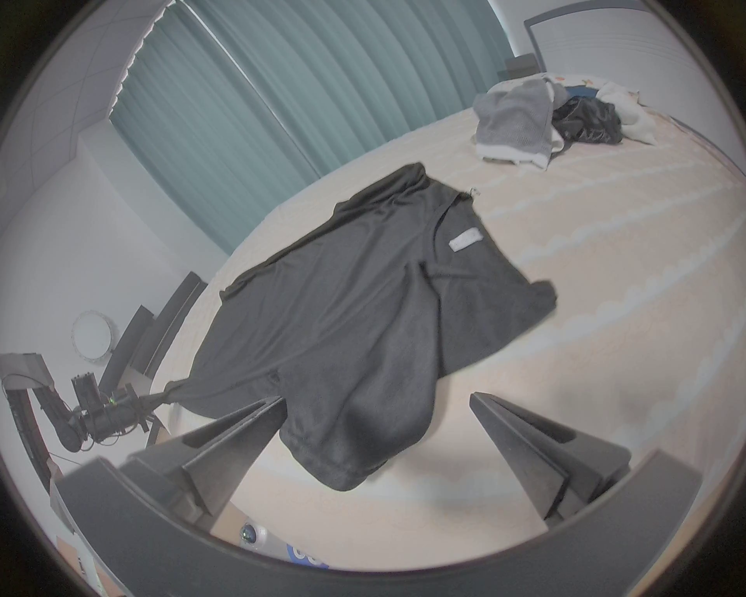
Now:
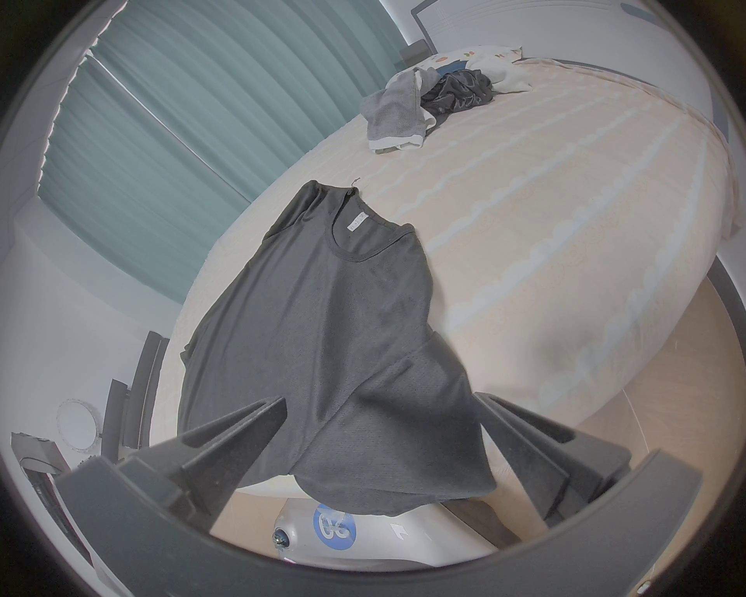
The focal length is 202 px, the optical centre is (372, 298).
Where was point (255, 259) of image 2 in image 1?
[312, 242]
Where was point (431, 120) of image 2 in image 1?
[558, 143]
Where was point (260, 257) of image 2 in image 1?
[318, 242]
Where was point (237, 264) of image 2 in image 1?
[291, 240]
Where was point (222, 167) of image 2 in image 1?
[301, 136]
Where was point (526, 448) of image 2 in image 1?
on the gripper
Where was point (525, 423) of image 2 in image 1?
on the gripper
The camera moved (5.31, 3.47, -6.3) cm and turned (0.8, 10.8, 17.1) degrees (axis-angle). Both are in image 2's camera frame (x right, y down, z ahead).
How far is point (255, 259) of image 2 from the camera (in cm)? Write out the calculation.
Match in image 1: (312, 242)
Lens distortion: too large to triangulate
Depth by eye ≈ 43.3 cm
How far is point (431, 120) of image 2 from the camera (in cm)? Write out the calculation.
Match in image 1: (558, 143)
Lens distortion: too large to triangulate
Depth by eye ≈ 30.3 cm
